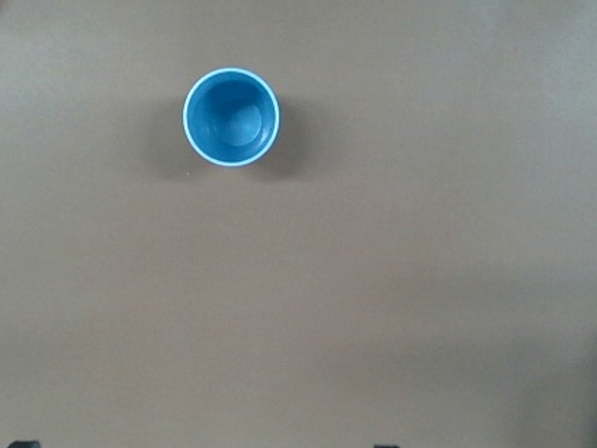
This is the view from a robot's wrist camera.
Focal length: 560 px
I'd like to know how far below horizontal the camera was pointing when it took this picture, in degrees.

approximately 81 degrees

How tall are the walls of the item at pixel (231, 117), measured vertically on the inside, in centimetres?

approximately 10.2 cm

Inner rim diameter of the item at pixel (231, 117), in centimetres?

approximately 7.2 cm

